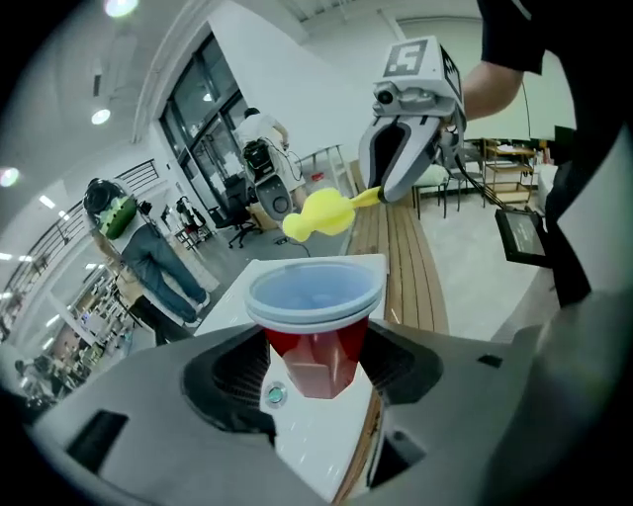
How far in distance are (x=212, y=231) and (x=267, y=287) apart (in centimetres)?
524.4

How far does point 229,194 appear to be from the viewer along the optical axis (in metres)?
2.266

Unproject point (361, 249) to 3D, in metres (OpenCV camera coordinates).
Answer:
(0.416, -0.009, 1.281)

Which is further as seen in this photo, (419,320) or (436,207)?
(436,207)

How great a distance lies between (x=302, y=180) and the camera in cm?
161.8

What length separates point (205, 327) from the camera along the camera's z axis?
0.304 meters

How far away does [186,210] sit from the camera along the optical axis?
3.711m

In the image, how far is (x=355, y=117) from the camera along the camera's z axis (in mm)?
1553

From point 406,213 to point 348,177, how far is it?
3.038 ft

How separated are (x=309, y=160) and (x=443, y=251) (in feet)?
6.079

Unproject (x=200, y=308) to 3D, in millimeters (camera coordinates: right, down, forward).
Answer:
(-1157, 595, 1247)

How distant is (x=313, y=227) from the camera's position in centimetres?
10.9

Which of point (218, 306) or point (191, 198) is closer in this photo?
point (218, 306)

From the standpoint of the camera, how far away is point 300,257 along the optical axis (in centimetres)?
136.5

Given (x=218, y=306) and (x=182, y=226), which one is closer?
(x=218, y=306)

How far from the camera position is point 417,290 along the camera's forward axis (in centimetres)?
86.0

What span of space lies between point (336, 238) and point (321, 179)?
2.292 ft

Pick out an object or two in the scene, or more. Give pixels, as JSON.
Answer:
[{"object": "red cup", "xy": [317, 332]}]
